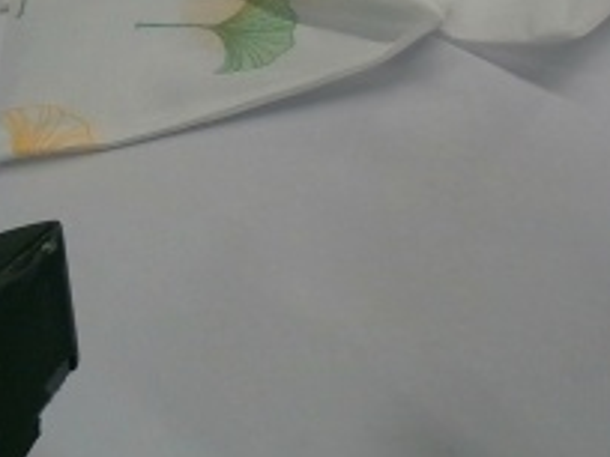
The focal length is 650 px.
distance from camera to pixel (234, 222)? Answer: 19.3 centimetres
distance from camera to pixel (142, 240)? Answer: 19.3 centimetres
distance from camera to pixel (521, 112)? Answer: 20.5 centimetres
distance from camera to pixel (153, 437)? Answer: 16.0 centimetres
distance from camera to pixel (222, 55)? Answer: 23.7 centimetres
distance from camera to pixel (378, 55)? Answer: 22.4 centimetres
